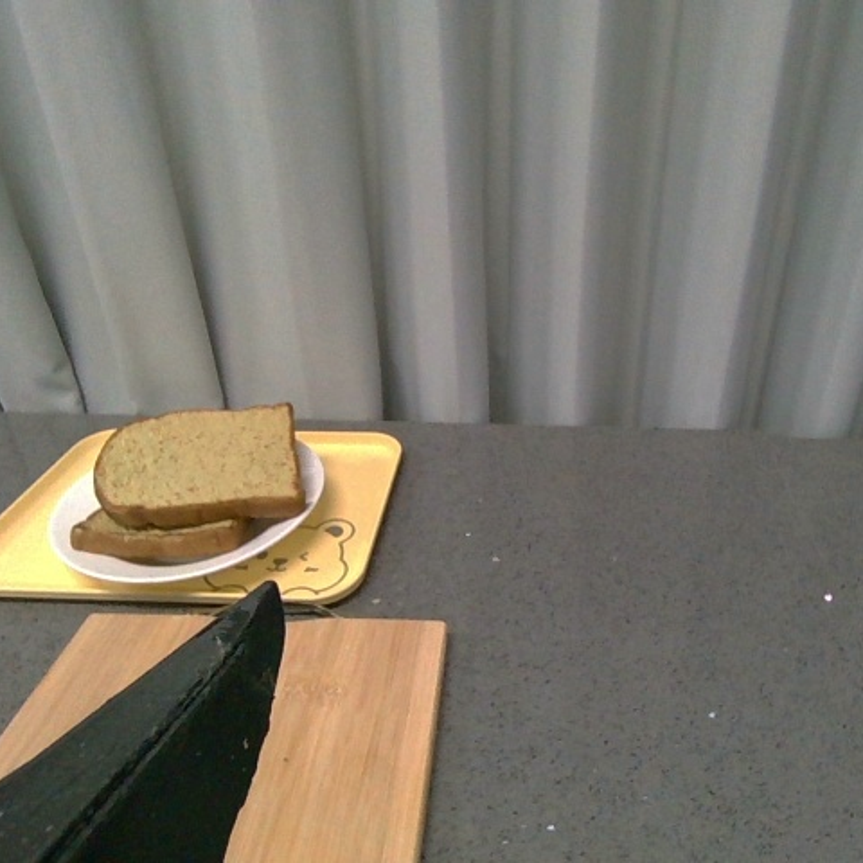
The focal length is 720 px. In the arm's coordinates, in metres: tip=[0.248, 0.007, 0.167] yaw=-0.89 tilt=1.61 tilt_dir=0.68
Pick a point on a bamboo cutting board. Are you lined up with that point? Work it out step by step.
Bamboo cutting board: at (346, 759)
Going straight down, the gripper lands: below the image
Gap right in the image ≈ -0.098 m
Gap up in the image ≈ 0.173 m
Image right, in the arm's axes = (cos(yaw), sin(yaw)) = (cos(-0.89), sin(-0.89)) = (0.629, -0.777)
Image up, in the arm's axes = (-sin(yaw), cos(yaw)) = (0.777, 0.629)
Move = gap right · image right + gap up · image up = -0.098 · (0.629, -0.777) + 0.173 · (0.777, 0.629) = (0.073, 0.185) m
New position = tip + move = (0.248, 0.007) + (0.073, 0.185) = (0.321, 0.192) m
Length of the move = √(0.073² + 0.185²) = 0.199 m
Lined up (within 0.02 m)? 0.199 ≥ 0.02, so no
